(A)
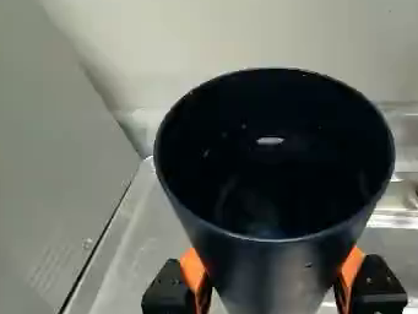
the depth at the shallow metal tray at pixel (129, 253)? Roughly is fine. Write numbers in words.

Eighteen inches.

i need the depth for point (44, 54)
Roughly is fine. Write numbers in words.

Sixteen inches.

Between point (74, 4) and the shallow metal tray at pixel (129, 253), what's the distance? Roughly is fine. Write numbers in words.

Fourteen inches.

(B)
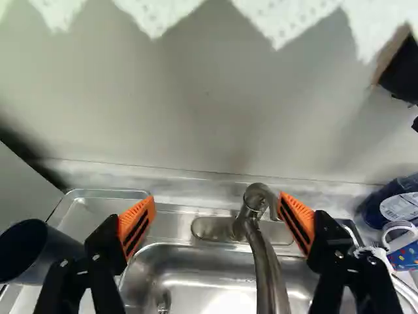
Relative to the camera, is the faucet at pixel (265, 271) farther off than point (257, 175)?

No.

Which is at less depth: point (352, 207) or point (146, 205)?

Point (146, 205).

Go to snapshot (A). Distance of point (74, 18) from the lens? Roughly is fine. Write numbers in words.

Nineteen inches.

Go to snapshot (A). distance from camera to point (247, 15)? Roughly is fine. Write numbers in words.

Sixteen inches.

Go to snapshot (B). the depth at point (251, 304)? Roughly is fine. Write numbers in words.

Eighteen inches.

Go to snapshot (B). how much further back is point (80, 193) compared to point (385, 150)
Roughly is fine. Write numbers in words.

Five inches.

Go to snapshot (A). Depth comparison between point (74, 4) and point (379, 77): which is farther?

Point (74, 4).

